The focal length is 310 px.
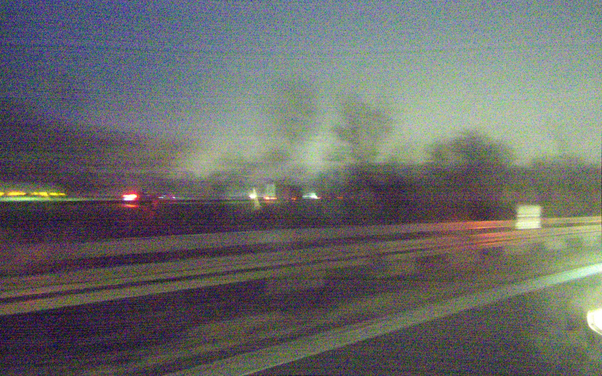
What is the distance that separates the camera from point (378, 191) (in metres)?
14.1

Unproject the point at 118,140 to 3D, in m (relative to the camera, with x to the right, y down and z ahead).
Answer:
(-4.28, -1.12, 7.14)

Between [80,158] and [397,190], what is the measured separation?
44.7 feet

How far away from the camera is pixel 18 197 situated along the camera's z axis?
19.5 feet

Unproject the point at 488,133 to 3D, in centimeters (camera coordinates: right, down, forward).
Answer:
(1550, -457, 2576)

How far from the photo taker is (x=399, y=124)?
19.6 meters

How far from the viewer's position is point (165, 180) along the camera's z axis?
8.26m

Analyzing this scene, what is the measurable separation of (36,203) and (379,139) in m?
17.2

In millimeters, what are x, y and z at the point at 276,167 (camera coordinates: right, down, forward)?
(-929, -762, 10833)

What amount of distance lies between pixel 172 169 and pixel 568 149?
2676 centimetres

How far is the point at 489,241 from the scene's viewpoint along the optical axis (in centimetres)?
633

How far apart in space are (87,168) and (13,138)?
213cm

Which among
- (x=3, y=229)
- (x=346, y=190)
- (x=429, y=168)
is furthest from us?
(x=429, y=168)

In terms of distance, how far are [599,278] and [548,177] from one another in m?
20.8

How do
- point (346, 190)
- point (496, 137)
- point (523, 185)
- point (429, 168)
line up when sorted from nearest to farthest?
point (346, 190), point (429, 168), point (523, 185), point (496, 137)

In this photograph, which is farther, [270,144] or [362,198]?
[362,198]

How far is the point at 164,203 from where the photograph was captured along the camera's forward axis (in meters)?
8.67

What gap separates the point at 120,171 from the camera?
7.91 metres

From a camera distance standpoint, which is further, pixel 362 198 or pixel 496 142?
pixel 496 142

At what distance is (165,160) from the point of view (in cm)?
914

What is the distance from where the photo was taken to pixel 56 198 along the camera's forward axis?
7.17m

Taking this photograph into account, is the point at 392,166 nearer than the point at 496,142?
Yes

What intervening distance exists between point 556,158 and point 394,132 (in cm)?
1313
